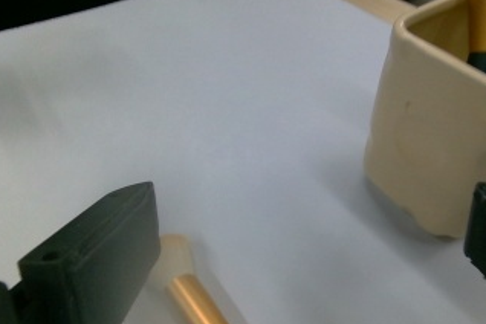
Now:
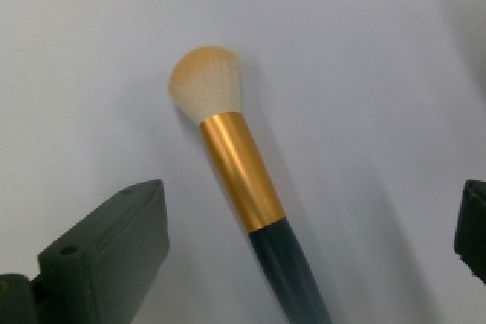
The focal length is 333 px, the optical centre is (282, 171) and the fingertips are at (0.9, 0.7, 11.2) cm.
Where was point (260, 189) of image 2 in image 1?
out of view
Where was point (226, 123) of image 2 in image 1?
[183, 282]
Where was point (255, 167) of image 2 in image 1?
[211, 309]
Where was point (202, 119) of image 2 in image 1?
[165, 284]
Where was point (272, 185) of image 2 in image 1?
[227, 321]
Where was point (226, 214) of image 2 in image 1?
out of view
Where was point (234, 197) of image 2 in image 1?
out of view
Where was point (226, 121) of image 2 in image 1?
[183, 281]
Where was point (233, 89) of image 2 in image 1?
[185, 259]
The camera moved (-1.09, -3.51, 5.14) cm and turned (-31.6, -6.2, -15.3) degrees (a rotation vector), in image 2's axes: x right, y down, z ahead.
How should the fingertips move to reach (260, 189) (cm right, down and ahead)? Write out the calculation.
Same point in image 1: out of view, so can't triangulate
Depth ≈ 12.6 cm
Right of the camera = (x − centre x) × depth ÷ focal length = (260 − 282) × 12.6 ÷ 333 = -0.8 cm
Down from the camera = (y − centre y) × depth ÷ focal length = (189 − 171) × 12.6 ÷ 333 = 0.7 cm
Offset = (right, down, depth) − fingertips = (-0.8, 0.7, 12.6) − (0.9, 0.7, 11.2) = (-1.7, 0.0, 1.4) cm
Between the fingers? maybe
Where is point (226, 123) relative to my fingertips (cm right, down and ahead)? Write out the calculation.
Same point in image 1: (183, 282)
Lens distortion: small
With the camera's turn undone = (183, 282) rotated by (31.6, 6.2, 15.3) degrees = (222, 70)
Disparity in y = 70 − 123 = -53 px
Pixels from centre = 70 − 171 = -101 px
Depth = (focal length × move down − pixels from centre × move ahead) ÷ disparity = (333 × (-3.51) − (-101) × 5.14) ÷ (-53) = (-1168.83 − (-519.14)) ÷ (-53) = -649.69 ÷ (-53) = 12.3 cm
Right of the camera = (x − centre x) × depth ÷ focal length = (226 − 282) × 12.3 ÷ 333 = -2.1 cm
Down from the camera = (y − centre y) × depth ÷ focal length = (123 − 171) × 12.3 ÷ 333 = -1.8 cm
Offset = (right, down, depth) − fingertips = (-2.1, -1.8, 12.3) − (0.9, 0.7, 11.2) = (-3.0, -2.5, 1.1) cm
Between the fingers? no
